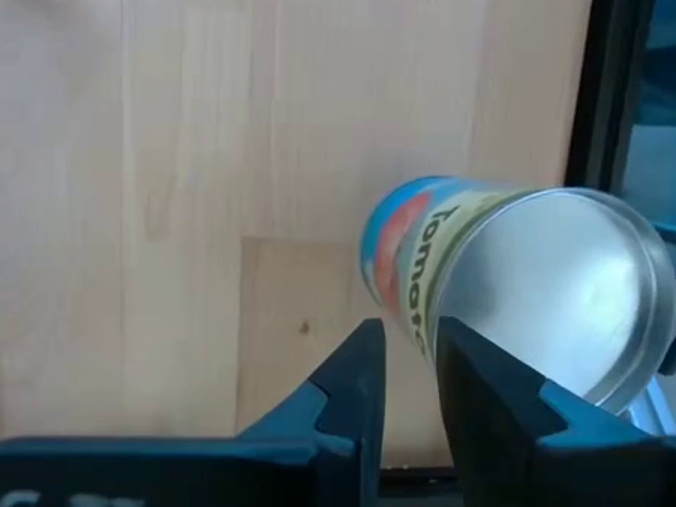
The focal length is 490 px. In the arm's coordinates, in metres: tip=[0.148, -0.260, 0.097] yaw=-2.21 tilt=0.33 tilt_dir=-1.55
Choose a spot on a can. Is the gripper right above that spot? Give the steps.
Can: at (540, 264)
Going straight down, the gripper lands at: (322, 264)
Error right in the picture ≈ 0.035 m
Error up in the picture ≈ 0.015 m
Picture right, in the arm's axes = (cos(yaw), sin(yaw)) = (cos(-2.21), sin(-2.21)) = (-0.597, -0.803)
Picture up, in the arm's axes = (-sin(yaw), cos(yaw)) = (0.803, -0.597)
Move = error right · picture right + error up · picture up = 0.035 · (-0.597, -0.803) + 0.015 · (0.803, -0.597) = (-0.009, -0.037) m
Goal = tip + move = (0.148, -0.260) + (-0.009, -0.037) = (0.139, -0.297) m
Length of the move = √((-0.009)² + (-0.037)²) = 0.038 m
Lined up (within 0.02 m)? 0.038 ≥ 0.02, so no
